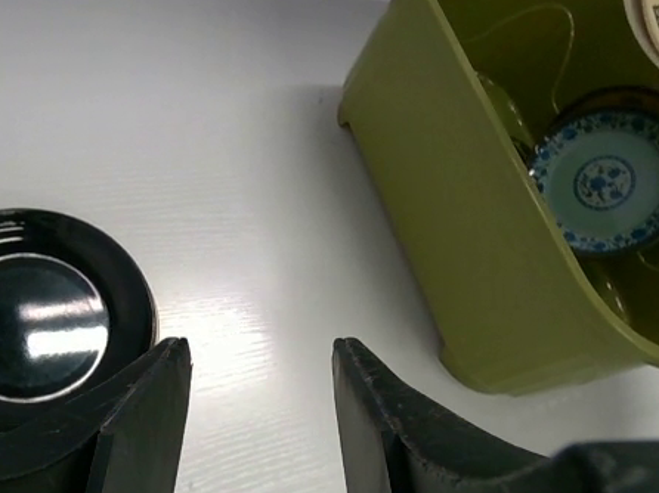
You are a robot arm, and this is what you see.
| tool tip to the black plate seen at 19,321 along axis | 11.7 cm |
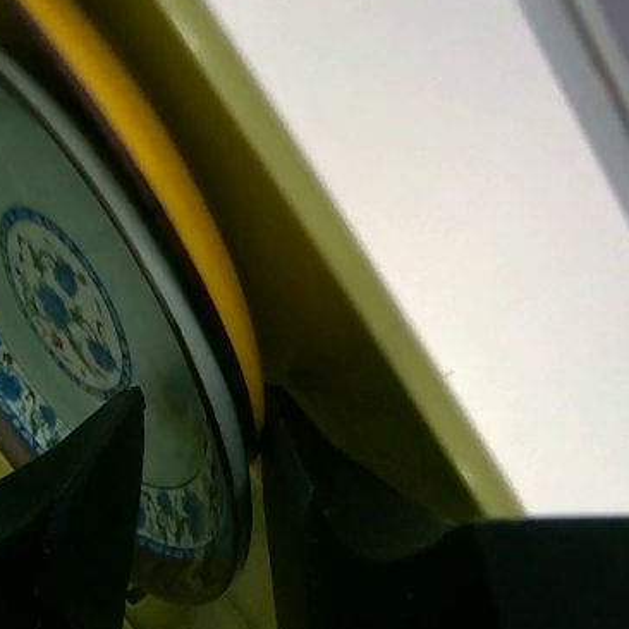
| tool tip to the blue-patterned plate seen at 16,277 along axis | 4.2 cm |
